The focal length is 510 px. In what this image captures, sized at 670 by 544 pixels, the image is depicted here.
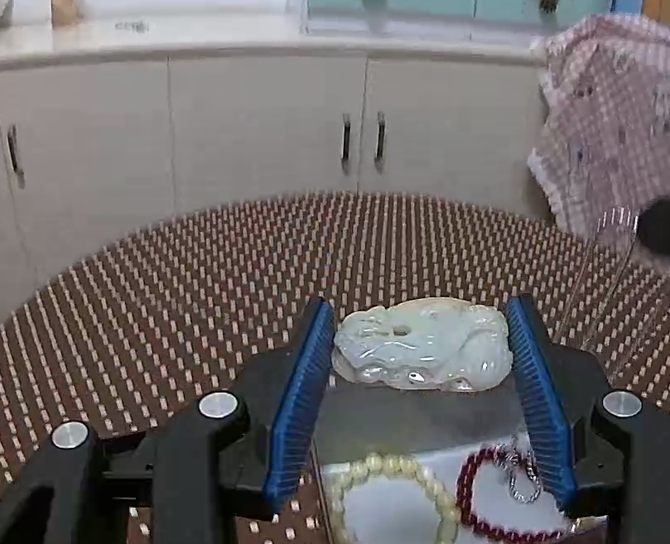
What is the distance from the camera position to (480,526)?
21.6cm

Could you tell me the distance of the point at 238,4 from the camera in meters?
1.188

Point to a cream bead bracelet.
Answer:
(391, 514)

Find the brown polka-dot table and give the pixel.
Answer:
(186, 299)

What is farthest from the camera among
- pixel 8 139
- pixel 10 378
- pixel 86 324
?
pixel 8 139

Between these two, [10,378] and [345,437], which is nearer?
[345,437]

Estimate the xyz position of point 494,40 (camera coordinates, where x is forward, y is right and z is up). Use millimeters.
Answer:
(1002, 343, 507)

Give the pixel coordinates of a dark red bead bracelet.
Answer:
(501, 506)

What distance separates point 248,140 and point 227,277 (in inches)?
24.36

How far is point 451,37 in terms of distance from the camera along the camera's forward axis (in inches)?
38.89

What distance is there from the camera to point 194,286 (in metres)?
0.372

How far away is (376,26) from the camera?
951mm

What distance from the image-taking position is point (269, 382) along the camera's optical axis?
9.4 cm

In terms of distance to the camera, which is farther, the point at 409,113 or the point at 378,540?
the point at 409,113

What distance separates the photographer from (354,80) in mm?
913

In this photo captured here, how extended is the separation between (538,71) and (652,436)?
1068 millimetres

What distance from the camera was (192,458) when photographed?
73 mm

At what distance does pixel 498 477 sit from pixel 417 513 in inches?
1.90

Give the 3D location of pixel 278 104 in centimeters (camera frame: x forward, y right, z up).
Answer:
(91.5, -11.0, 30.6)

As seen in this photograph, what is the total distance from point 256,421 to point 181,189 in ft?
3.122
